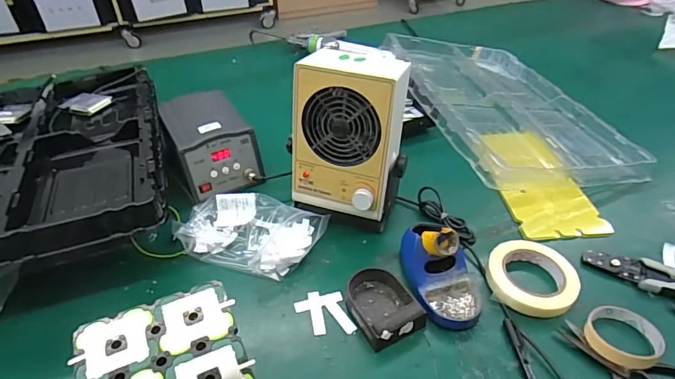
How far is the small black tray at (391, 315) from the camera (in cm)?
58.7
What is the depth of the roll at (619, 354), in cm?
55.6
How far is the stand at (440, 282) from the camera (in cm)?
60.0
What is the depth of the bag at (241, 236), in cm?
68.2
